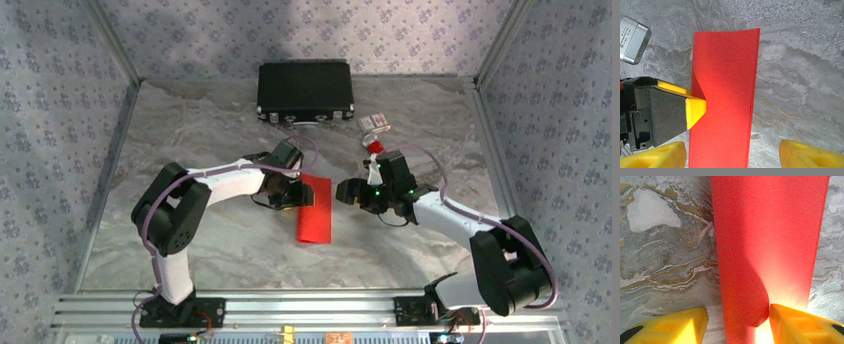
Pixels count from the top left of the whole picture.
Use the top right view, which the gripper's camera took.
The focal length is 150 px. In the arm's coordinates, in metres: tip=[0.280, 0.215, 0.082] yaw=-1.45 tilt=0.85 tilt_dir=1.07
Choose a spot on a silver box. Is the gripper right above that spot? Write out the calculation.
Silver box: pixel (628, 37)
Where the gripper would land: (779, 128)
Error right in the picture ≈ -0.109 m
Error up in the picture ≈ 0.092 m
Picture right, in the arm's axes = (cos(yaw), sin(yaw)) = (cos(-1.45), sin(-1.45)) = (0.121, -0.993)
Picture up, in the arm's axes = (-sin(yaw), cos(yaw)) = (0.993, 0.121)
Move = error right × picture right + error up × picture up = -0.109 × (0.121, -0.993) + 0.092 × (0.993, 0.121) = (0.078, 0.119) m
Target = tip + move = (0.280, 0.215) + (0.078, 0.119) = (0.358, 0.334) m
Distance to move = √(0.078² + 0.119²) = 0.142 m
Lined up (within 0.02 m)? 0.142 ≥ 0.02, so no
